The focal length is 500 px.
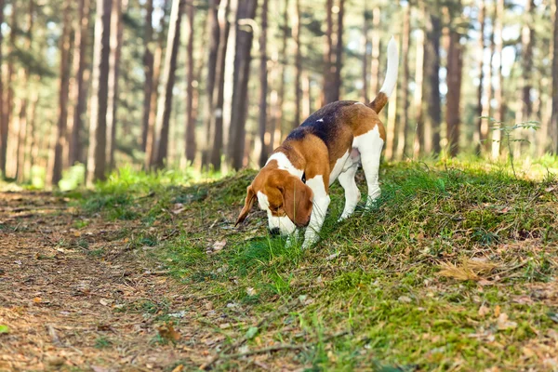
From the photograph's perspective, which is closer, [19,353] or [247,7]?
[19,353]

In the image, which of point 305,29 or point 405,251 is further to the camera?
point 305,29

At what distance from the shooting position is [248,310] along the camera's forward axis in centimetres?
434

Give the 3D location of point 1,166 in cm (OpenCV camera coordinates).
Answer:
(-1186, -85, 2145)

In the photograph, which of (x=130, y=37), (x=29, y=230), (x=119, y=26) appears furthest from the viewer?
(x=130, y=37)

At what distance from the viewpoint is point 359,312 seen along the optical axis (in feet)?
12.5

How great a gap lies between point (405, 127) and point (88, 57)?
2023 centimetres

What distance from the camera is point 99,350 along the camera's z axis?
357 cm

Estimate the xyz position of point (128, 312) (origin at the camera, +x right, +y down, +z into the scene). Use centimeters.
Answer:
(-132, 112, 441)

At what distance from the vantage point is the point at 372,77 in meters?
33.2

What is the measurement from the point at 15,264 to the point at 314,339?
3.64 meters

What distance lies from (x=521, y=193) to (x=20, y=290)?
4.95 metres

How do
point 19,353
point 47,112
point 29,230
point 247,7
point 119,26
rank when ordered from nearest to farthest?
point 19,353 < point 29,230 < point 247,7 < point 119,26 < point 47,112

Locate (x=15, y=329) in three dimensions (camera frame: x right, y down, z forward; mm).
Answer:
(-1932, 1053, 3680)

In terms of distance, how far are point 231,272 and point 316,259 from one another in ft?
3.05

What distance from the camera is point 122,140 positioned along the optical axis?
1268 inches

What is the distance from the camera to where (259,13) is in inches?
1024

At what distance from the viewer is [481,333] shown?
10.8 feet

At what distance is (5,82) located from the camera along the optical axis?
26.7 metres

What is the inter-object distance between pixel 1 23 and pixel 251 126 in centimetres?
3122

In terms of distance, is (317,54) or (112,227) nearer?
(112,227)

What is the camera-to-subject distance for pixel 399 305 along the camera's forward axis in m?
3.70

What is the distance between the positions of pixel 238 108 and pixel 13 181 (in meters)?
8.46
